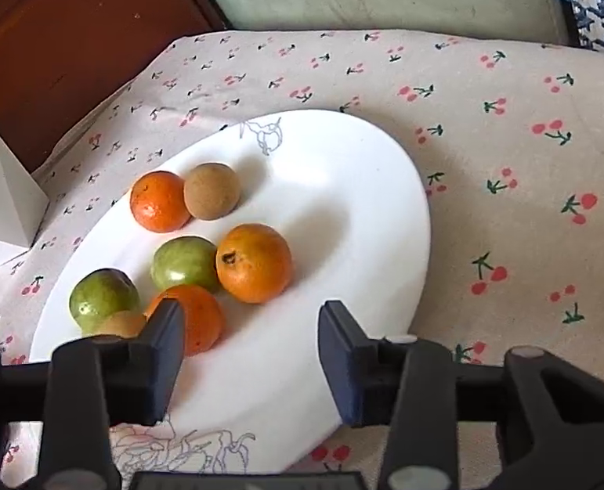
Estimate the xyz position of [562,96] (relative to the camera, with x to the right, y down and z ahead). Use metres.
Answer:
(0.115, -0.061, 0.231)

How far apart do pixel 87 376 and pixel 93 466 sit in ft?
0.07

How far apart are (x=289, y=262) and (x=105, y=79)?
33.1 centimetres

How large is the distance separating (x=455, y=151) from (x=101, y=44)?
1.134 ft

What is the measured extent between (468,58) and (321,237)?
4.71 inches

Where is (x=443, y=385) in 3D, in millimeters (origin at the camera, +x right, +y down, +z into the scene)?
(21, 21, 84)

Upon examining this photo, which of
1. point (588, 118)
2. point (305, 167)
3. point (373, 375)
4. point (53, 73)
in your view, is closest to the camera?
point (373, 375)

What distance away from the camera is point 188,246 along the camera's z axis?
0.799 ft

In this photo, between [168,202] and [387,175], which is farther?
[168,202]

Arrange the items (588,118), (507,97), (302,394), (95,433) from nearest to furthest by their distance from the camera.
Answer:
(95,433) < (302,394) < (588,118) < (507,97)

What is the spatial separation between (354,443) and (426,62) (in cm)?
19.6

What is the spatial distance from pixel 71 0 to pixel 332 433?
413 mm

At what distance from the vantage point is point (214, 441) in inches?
7.72

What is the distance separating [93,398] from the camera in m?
0.08

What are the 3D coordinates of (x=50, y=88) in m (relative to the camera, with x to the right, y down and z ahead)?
(-0.210, -0.129, 0.443)

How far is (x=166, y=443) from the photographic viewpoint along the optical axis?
0.21m

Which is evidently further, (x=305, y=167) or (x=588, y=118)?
(x=305, y=167)

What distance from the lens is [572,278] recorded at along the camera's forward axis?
18.4 cm

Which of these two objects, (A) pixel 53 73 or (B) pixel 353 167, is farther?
(A) pixel 53 73

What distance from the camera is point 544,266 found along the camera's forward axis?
0.628 feet

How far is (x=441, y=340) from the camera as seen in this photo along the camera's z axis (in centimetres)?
19.5

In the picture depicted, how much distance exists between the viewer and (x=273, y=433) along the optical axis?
18.7 centimetres

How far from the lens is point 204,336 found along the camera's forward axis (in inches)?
8.80
